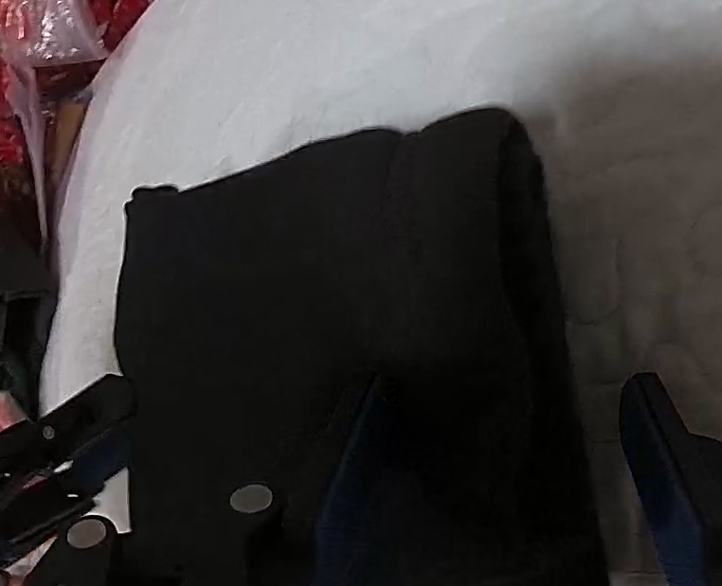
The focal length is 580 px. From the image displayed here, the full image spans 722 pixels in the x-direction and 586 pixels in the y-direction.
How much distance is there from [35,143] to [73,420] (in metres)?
0.64

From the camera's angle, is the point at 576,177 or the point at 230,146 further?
the point at 230,146

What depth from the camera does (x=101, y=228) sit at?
1.521ft

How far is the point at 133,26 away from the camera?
0.66 metres

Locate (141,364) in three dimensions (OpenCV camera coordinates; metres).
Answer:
(-0.085, 0.028, 0.211)

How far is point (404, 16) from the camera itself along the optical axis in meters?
0.19

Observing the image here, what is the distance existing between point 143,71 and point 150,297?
1.194ft

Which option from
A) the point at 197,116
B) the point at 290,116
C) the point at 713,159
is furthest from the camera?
the point at 197,116

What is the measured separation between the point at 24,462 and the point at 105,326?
0.781 ft

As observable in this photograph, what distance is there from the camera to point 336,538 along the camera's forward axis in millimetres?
84

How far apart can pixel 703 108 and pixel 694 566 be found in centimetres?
9.4

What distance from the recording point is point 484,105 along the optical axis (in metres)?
0.15

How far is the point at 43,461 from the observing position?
0.18m

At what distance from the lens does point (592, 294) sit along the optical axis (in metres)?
0.12

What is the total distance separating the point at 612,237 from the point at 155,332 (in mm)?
163

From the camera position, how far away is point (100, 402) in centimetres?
19.9

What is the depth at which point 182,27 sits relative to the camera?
0.41 metres

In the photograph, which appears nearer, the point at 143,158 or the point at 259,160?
the point at 259,160

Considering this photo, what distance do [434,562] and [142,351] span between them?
5.51 inches

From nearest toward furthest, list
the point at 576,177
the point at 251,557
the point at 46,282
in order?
the point at 251,557
the point at 576,177
the point at 46,282

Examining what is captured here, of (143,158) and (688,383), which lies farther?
(143,158)

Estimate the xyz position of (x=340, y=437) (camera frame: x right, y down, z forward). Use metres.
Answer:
(-0.004, 0.026, 0.103)

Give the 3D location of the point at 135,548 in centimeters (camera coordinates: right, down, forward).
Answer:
(-3.6, 3.9, 7.9)
